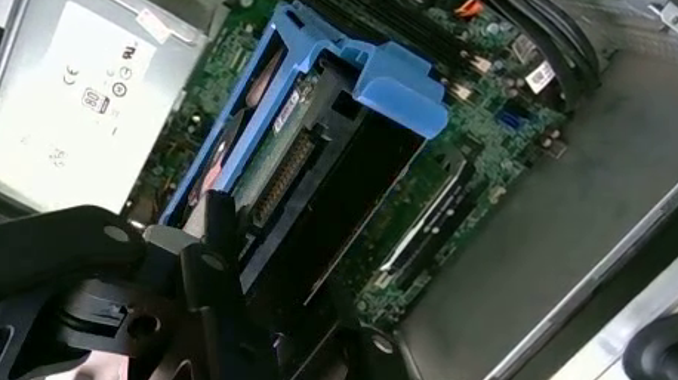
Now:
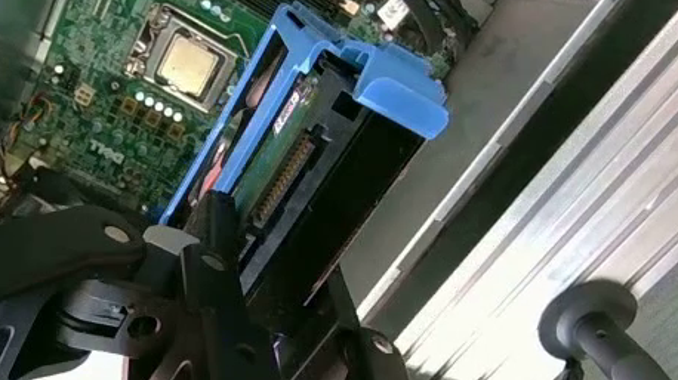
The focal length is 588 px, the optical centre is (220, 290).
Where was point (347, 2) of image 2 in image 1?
[478, 60]
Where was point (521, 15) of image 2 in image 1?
[650, 76]
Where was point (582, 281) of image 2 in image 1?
[670, 313]
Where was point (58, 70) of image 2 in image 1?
[195, 119]
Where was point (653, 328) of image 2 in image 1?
out of view
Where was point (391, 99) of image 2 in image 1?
moved
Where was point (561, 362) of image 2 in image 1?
out of view
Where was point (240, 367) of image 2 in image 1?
on the gripper
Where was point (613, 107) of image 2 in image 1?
out of view
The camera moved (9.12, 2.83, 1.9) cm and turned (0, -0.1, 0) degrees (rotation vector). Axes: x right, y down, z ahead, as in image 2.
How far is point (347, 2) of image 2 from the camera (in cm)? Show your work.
Match in image 1: (478, 60)
Lens distortion: small
Without the rotation = (478, 60) rotated by (0, 0.1, 0) degrees = (479, 60)
Parallax in x = 479 − 347 = 132 px
Pixels from centre = 479 − 220 = 259 px
Depth = (focal length × move right − pixels from centre × move ahead) ÷ parallax = (588 × 9.12 − 259 × 1.9) ÷ 132 = (5362.56 − 492.1) ÷ 132 = 4870.46 ÷ 132 = 36.9 cm
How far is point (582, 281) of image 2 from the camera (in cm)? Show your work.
Match in image 1: (670, 313)
Lens distortion: small
Without the rotation = (670, 313) rotated by (0, 0.1, 0) degrees = (672, 313)
Parallax in x = 672 − 582 = 90 px
Pixels from centre = 672 − 220 = 452 px
Depth = (focal length × move right − pixels from centre × move ahead) ÷ parallax = (588 × 9.12 − 452 × 1.9) ÷ 90 = (5362.56 − 858.8) ÷ 90 = 4503.76 ÷ 90 = 50.0 cm
